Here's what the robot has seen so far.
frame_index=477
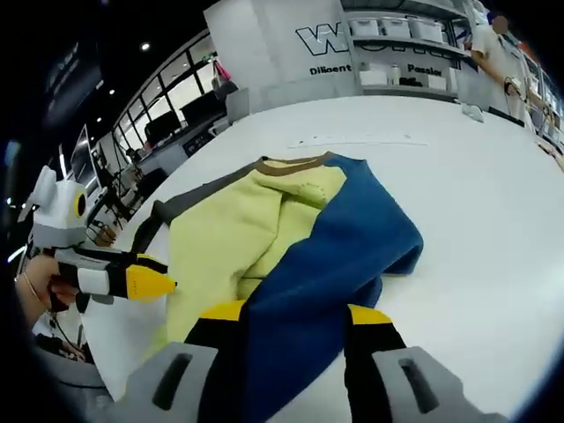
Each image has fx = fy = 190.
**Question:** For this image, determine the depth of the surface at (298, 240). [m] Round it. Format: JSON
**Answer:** {"answer_m": 0.18}

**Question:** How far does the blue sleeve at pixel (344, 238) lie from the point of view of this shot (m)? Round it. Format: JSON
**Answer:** {"answer_m": 0.15}

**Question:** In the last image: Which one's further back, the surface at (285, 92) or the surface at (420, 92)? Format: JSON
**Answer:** {"answer": "surface at (420, 92)"}

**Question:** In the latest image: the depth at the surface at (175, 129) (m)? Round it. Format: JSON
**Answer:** {"answer_m": 2.18}

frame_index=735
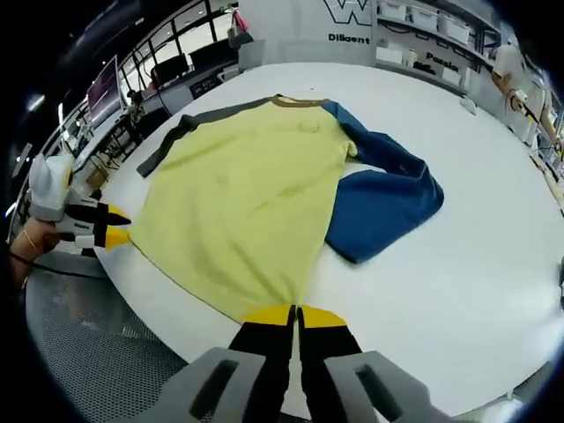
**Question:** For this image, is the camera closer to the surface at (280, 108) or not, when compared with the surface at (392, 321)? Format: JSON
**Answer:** {"answer": false}

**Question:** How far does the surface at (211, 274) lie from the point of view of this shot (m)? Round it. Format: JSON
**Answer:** {"answer_m": 0.16}

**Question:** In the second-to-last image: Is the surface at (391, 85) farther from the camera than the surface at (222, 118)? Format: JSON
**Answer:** {"answer": false}

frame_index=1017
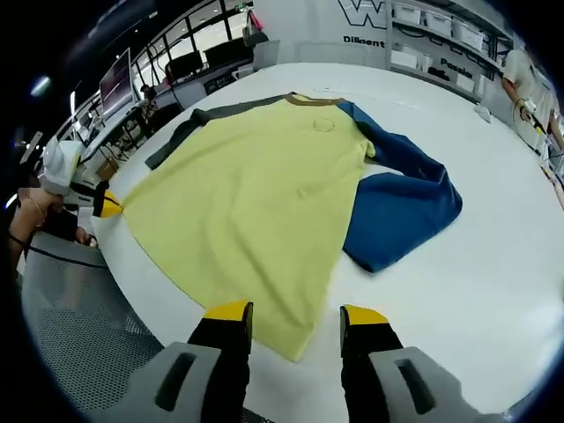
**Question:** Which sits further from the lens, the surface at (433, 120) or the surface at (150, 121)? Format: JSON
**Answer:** {"answer": "surface at (150, 121)"}

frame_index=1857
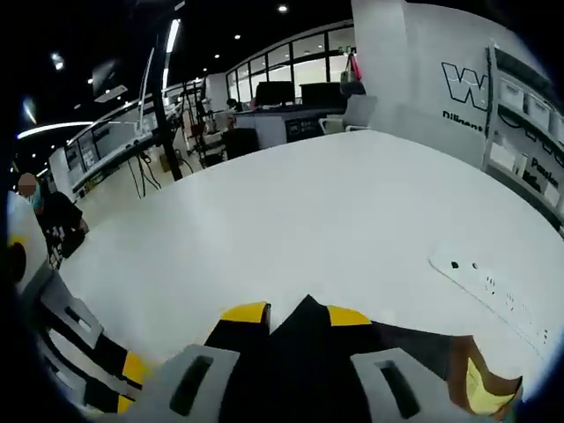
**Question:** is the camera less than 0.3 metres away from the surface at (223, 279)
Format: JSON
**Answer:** {"answer": true}

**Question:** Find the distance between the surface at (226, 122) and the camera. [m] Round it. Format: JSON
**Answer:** {"answer_m": 3.90}

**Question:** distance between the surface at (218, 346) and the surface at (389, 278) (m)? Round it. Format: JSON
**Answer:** {"answer_m": 0.15}

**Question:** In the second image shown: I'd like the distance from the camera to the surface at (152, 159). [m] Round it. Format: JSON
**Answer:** {"answer_m": 0.32}

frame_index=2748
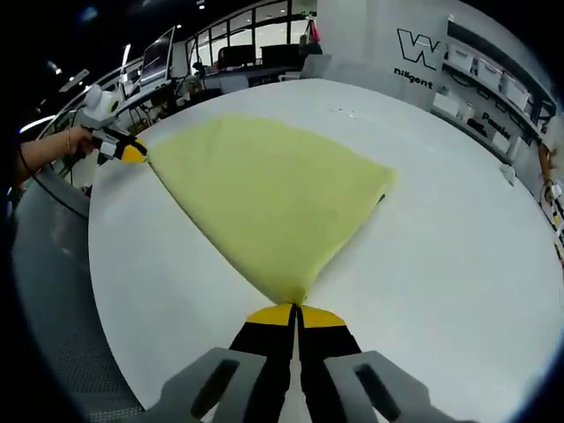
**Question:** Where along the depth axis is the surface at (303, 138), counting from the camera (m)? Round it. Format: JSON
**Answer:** {"answer_m": 0.27}

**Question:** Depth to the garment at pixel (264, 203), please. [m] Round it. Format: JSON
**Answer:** {"answer_m": 0.18}

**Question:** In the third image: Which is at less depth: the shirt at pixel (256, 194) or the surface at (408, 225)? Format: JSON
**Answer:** {"answer": "surface at (408, 225)"}

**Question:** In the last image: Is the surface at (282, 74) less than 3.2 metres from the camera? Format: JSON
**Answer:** {"answer": true}

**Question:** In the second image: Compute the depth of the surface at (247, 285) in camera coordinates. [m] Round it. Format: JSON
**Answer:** {"answer_m": 0.15}

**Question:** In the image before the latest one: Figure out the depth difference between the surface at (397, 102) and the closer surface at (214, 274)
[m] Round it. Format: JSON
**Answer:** {"answer_m": 1.40}

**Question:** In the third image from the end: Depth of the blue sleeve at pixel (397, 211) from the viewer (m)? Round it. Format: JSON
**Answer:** {"answer_m": 0.16}

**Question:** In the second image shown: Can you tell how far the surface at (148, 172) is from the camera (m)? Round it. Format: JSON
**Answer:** {"answer_m": 0.29}

